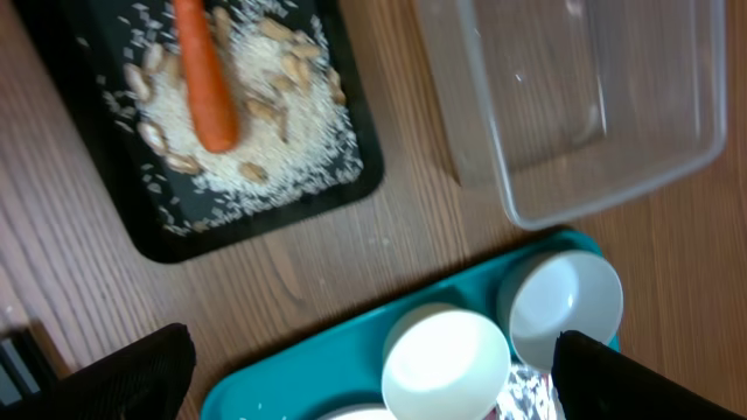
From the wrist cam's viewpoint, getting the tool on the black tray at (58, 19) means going up.
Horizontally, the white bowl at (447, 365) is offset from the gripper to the right.
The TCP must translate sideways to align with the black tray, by 210 millimetres left.
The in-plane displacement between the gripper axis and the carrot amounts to 111 millimetres left and 24 millimetres up.
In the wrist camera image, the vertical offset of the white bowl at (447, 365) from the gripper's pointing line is 231 millimetres down.
